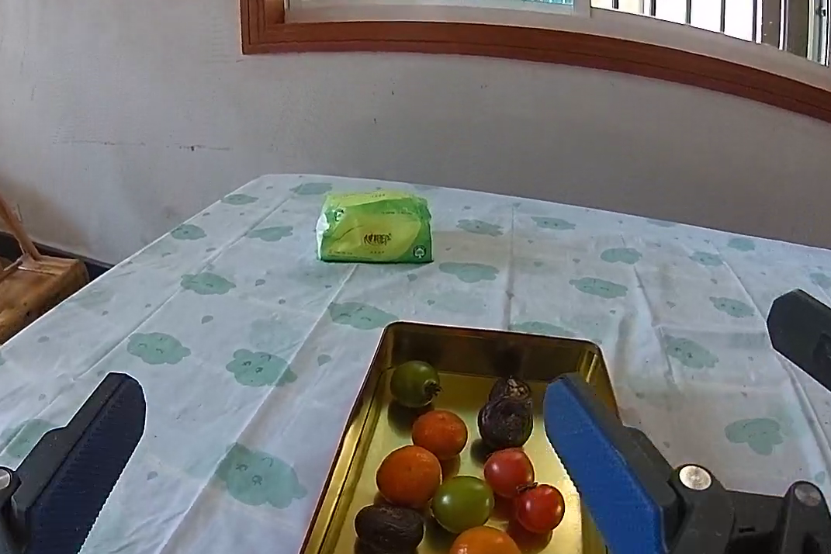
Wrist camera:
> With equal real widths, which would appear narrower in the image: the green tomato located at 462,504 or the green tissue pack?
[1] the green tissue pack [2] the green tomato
[1]
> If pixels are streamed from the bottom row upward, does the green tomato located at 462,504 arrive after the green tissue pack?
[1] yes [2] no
[2]
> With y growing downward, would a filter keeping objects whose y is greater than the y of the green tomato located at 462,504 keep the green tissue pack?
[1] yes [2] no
[2]
